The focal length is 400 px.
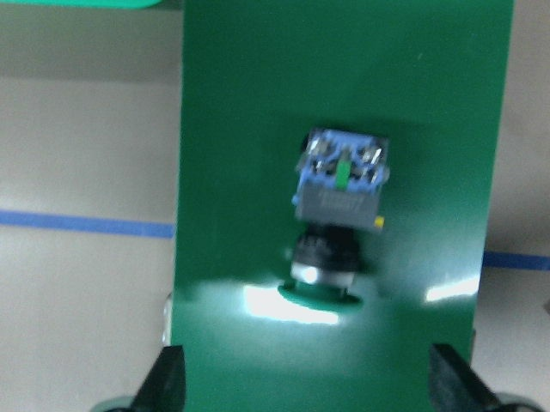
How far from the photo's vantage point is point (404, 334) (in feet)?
0.657

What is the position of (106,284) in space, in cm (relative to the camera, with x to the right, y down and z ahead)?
(-12.0, 5.5, 27.6)

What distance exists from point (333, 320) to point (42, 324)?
0.212 m

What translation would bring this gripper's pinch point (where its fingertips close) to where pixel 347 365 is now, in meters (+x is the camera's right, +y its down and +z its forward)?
(0.023, 0.023, 0.042)

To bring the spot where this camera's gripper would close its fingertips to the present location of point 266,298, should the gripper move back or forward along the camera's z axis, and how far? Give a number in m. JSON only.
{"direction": "forward", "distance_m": 0.037}

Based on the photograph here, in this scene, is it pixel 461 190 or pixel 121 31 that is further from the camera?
pixel 121 31

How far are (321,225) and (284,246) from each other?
21 mm

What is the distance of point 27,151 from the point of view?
26.6 cm

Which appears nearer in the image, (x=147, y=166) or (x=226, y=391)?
(x=226, y=391)

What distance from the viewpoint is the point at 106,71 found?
0.260 m

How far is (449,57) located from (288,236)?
11.3cm

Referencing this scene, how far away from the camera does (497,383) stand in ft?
0.920

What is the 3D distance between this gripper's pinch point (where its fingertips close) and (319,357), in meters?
0.046

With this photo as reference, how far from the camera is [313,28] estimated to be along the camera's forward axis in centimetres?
18.3

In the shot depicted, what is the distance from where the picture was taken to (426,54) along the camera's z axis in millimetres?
184

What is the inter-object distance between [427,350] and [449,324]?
18 mm

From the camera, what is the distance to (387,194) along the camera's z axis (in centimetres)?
19.1

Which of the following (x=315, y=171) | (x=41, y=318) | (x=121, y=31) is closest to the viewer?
(x=315, y=171)

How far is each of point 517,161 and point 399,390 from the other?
0.168 m

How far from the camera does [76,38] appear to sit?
0.257m

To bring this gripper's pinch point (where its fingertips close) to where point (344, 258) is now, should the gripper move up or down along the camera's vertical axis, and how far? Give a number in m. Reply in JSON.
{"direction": "up", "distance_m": 0.033}

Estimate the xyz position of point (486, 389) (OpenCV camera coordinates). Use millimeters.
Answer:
(59, 53, 113)

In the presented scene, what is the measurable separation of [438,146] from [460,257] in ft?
0.183

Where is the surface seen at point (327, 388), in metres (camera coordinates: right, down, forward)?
(0.025, 0.094, 0.204)

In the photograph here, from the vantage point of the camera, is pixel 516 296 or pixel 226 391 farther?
pixel 516 296

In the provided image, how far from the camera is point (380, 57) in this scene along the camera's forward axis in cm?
18.4

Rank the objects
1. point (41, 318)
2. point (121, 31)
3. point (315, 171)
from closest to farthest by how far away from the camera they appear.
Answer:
1. point (315, 171)
2. point (121, 31)
3. point (41, 318)
